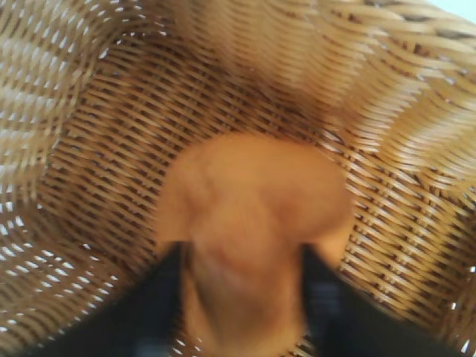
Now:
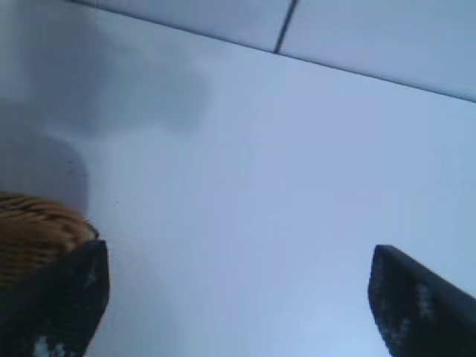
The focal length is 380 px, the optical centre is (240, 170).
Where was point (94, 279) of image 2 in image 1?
on the gripper
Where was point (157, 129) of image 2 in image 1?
out of view
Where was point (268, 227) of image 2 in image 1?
out of view
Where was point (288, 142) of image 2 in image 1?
out of view
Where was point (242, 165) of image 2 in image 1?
out of view
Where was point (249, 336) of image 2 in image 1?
out of view
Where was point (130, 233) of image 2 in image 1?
out of view
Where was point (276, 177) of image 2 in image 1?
out of view
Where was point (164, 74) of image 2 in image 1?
out of view
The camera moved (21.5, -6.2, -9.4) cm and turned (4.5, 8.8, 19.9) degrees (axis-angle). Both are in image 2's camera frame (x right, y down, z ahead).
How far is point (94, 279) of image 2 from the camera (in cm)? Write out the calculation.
Same point in image 1: it moves with the camera, so can't triangulate
Depth by eye ≈ 10.8 cm
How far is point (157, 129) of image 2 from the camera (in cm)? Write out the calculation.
Same point in image 1: out of view, so can't triangulate
Depth by eye ≈ 32.1 cm
